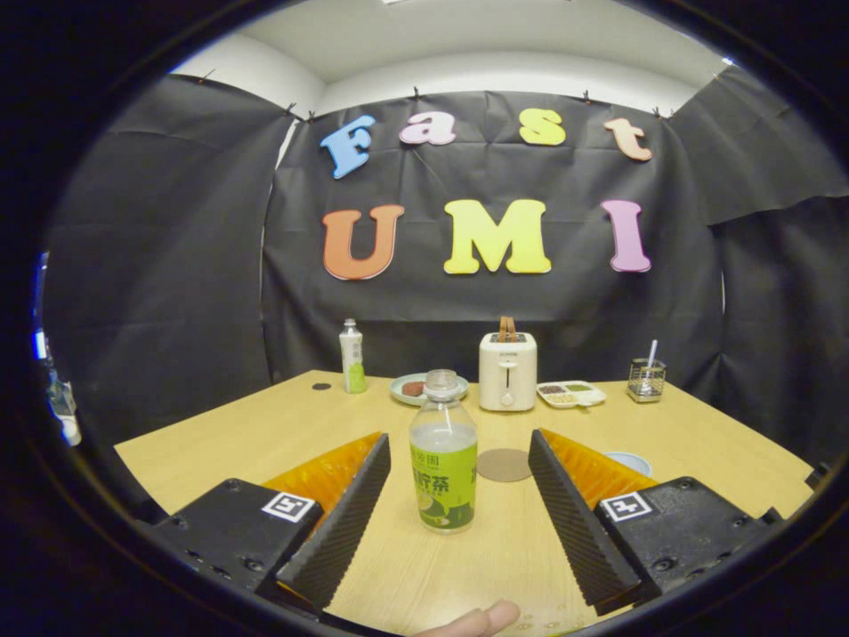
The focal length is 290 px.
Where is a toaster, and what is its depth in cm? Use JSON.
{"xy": [509, 358], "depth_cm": 56.6}
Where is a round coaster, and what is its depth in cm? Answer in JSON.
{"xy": [505, 466], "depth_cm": 35.4}
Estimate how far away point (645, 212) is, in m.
0.816
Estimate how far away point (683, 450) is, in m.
0.303
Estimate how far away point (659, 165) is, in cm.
78.3
